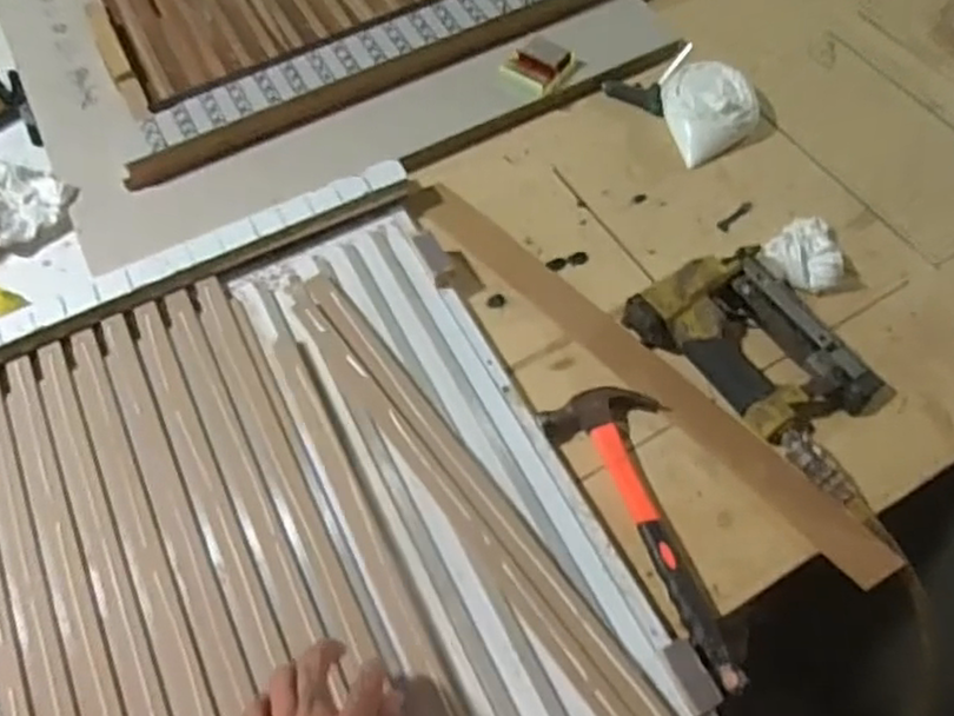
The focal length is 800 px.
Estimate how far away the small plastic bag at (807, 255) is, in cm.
77.2
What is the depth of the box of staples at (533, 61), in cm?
88.5
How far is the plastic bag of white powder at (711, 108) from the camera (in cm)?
86.6
